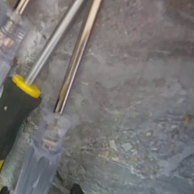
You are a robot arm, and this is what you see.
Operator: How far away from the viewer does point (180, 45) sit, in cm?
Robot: About 9.2 cm.
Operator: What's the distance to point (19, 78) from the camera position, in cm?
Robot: Estimated at 7.0 cm.
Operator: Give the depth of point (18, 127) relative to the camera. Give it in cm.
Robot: I'd say 7.2 cm.
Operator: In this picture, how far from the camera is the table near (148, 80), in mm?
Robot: It's 93 mm away.
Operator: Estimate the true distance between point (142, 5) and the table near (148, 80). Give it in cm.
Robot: Estimated: 3.1 cm.
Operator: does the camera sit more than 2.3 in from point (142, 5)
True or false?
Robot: true
